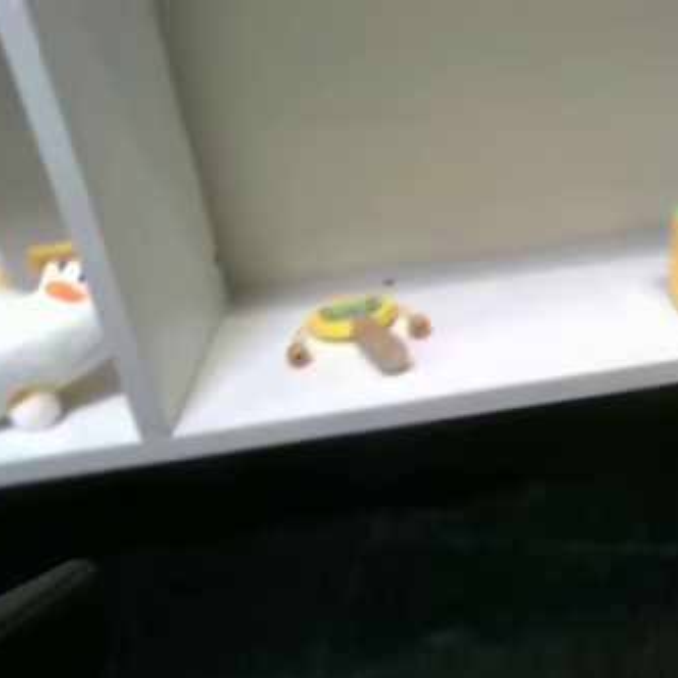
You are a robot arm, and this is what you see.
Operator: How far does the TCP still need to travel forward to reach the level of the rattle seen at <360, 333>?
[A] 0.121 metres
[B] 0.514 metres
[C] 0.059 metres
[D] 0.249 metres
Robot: [D] 0.249 metres
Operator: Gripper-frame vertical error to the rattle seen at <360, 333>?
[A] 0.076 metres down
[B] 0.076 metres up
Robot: [A] 0.076 metres down
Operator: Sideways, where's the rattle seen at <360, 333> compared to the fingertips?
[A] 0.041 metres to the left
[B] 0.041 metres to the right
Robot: [A] 0.041 metres to the left
